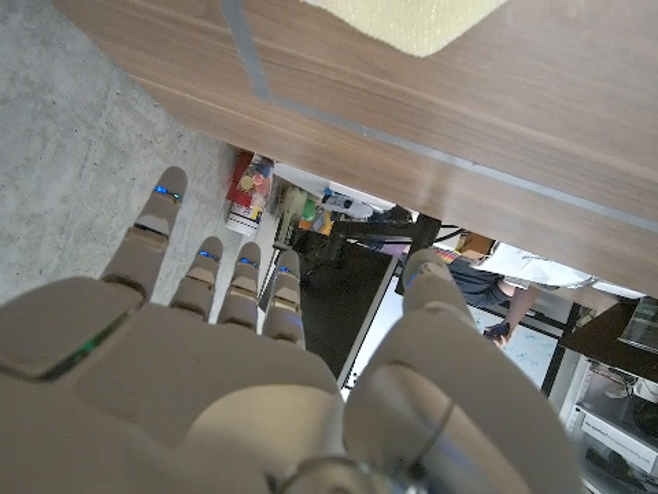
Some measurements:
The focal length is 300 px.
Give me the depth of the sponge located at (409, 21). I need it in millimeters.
157mm
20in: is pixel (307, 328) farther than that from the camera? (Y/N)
Y
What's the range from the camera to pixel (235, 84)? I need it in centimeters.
32.6cm
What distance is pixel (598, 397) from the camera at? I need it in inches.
85.7in
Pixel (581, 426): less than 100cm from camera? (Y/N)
N
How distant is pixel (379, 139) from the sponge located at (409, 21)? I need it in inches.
7.2in
